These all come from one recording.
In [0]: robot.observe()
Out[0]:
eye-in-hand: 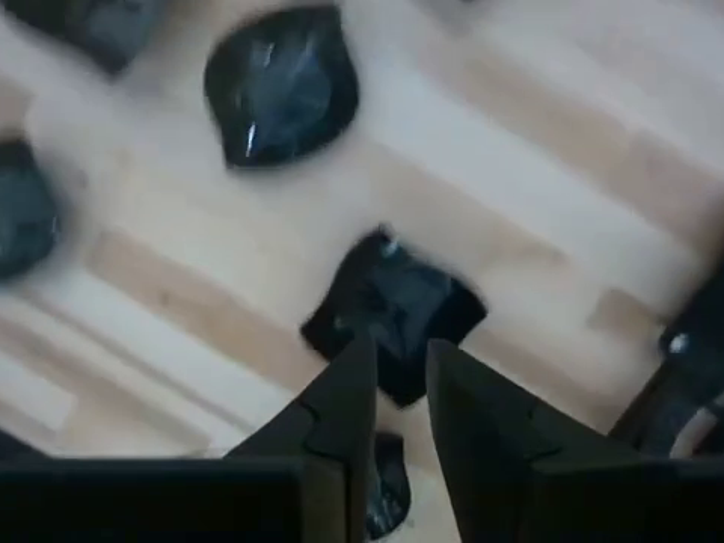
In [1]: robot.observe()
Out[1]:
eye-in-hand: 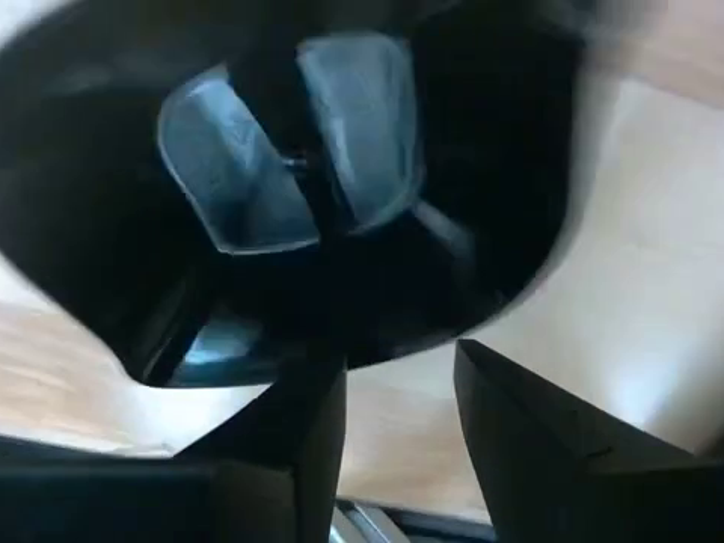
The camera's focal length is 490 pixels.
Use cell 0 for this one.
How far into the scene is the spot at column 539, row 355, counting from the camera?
0.326 m
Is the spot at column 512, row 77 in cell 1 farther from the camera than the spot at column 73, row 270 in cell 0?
Nope
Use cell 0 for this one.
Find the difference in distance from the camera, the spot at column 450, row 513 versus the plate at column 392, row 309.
0.051 m
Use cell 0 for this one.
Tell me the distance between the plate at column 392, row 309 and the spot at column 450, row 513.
0.167 m
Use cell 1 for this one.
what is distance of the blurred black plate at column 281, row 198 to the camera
0.105 m
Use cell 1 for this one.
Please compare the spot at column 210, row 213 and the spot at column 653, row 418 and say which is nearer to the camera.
The spot at column 210, row 213
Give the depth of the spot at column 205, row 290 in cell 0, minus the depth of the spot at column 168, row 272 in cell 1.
0.220 m
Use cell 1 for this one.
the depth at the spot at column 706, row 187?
0.109 m
